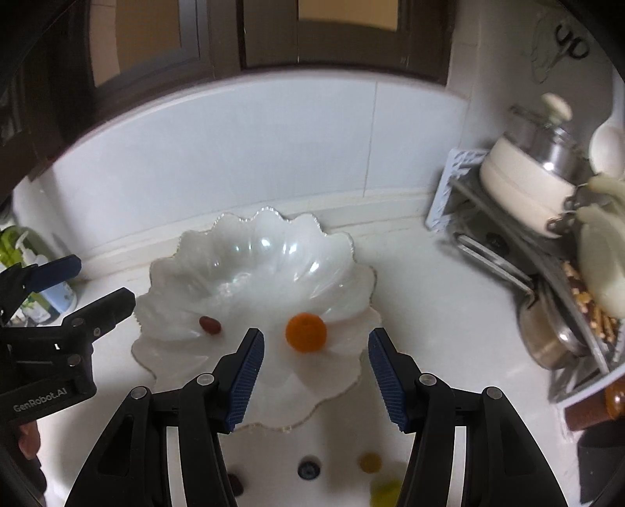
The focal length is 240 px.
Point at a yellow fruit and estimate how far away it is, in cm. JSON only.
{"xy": [370, 461], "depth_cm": 18.2}
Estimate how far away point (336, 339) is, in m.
0.254
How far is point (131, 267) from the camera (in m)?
0.350
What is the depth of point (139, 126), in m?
0.207
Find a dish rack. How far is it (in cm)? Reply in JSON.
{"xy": [461, 187], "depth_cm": 29.4}
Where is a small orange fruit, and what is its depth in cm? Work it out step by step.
Position in the image: (306, 332)
Edge pixels: (285, 333), (327, 333)
Size in the image = 327 − 285 = 42 px
Actual size ≈ 4.5 cm
Depth = focal length × actual size / size in the image = 240 × 4.5 / 42 = 25.7 cm
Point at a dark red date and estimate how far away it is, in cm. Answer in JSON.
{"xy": [209, 324], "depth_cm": 26.7}
